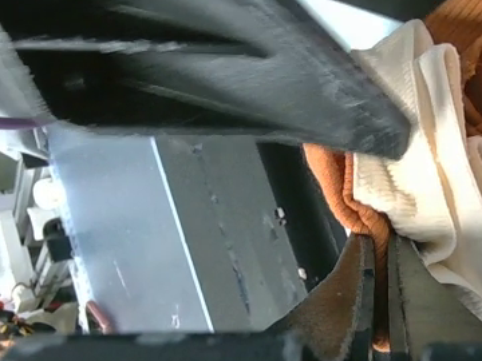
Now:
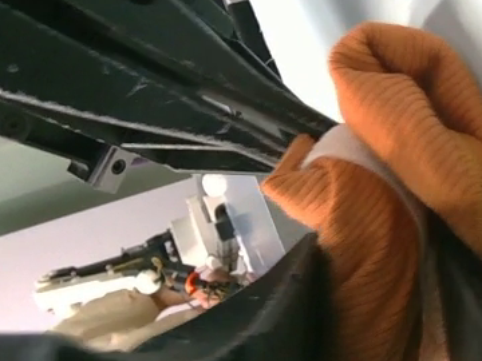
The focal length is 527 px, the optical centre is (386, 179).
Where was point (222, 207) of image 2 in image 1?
[55, 223]
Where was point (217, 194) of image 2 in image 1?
[50, 207]
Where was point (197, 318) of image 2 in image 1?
on the gripper
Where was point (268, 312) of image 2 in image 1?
on the gripper
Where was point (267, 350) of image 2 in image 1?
on the gripper
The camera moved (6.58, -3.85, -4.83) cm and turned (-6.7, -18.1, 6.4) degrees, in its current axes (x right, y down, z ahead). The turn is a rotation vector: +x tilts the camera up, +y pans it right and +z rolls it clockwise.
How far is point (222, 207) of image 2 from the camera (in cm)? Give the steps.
Match in image 1: (55, 223)
Lens distortion: small
Without the rotation = (55, 223) rotated by (6.7, 18.1, -6.4) degrees = (258, 183)
Shift in x = 258 − 222 = 36 px
Pixels from centre = 258 − 386 = -128 px
Depth = (focal length × move right − pixels from centre × move ahead) / shift = (527 × 6.58 − (-128) × (-4.83)) / 36 = (3467.66 − 618.24) / 36 = 2849.42 / 36 = 79.2 cm
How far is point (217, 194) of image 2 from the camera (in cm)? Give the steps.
Match in image 1: (50, 207)
Lens distortion: small
Without the rotation = (50, 207) rotated by (6.7, 18.1, -6.4) degrees = (252, 169)
Shift in x = 252 − 217 = 35 px
Pixels from centre = 252 − 386 = -134 px
Depth = (focal length × move right − pixels from centre × move ahead) / shift = (527 × 6.58 − (-134) × (-4.83)) / 35 = (3467.66 − 647.22) / 35 = 2820.44 / 35 = 80.6 cm
